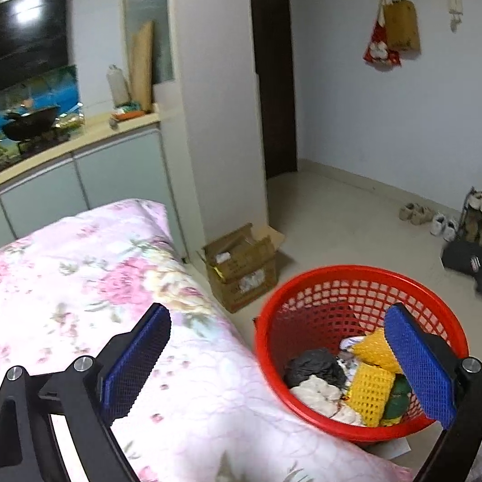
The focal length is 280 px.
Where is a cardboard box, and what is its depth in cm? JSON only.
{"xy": [238, 260], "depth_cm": 104.1}
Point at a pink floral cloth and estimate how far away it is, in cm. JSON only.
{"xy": [211, 442], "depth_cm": 13.9}
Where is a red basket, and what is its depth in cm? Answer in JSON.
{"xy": [326, 305], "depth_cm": 32.4}
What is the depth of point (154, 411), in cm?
15.5
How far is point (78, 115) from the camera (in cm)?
114.9
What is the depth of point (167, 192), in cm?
117.6
